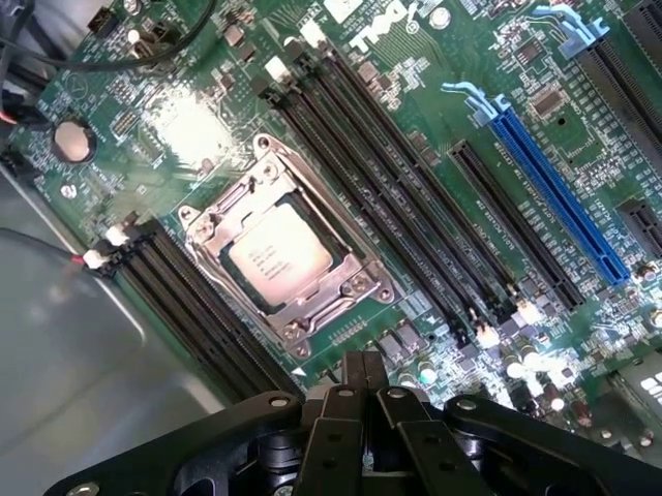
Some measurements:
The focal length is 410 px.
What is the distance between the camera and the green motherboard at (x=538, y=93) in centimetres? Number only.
17.0

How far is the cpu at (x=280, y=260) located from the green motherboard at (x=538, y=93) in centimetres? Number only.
13.7

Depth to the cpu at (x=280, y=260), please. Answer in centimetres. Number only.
20.2

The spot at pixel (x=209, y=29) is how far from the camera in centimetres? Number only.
18.8

